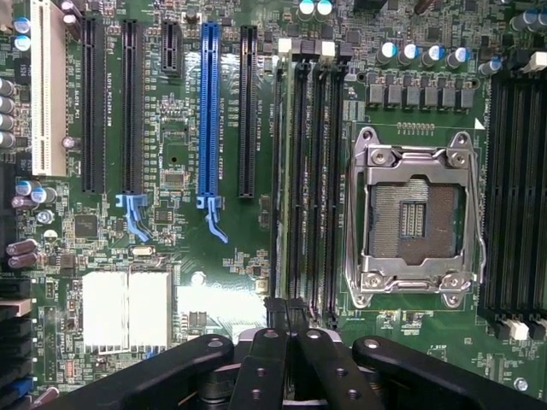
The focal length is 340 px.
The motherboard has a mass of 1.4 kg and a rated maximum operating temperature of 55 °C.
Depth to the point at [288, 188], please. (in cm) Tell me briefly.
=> 18.7 centimetres.
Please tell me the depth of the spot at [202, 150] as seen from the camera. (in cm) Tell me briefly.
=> Its depth is about 17.7 centimetres.
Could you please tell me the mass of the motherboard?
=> 1.4 kg
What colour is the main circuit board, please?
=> Green
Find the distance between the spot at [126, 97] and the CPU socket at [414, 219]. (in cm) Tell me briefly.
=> Looks like 17.1 centimetres.
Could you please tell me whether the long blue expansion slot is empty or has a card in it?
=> The long blue expansion slot is empty.
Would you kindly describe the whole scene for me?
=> A green computer motherboard fills the view, with a row of long expansion slots on the left and a metal-framed processor socket on the right. Long black memory slots sit on both sides of the socket, and a pale heatsink is at the lower left. A black gripper reaches in from the bottom edge.
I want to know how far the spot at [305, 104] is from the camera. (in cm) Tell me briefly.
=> 18.4 centimetres.
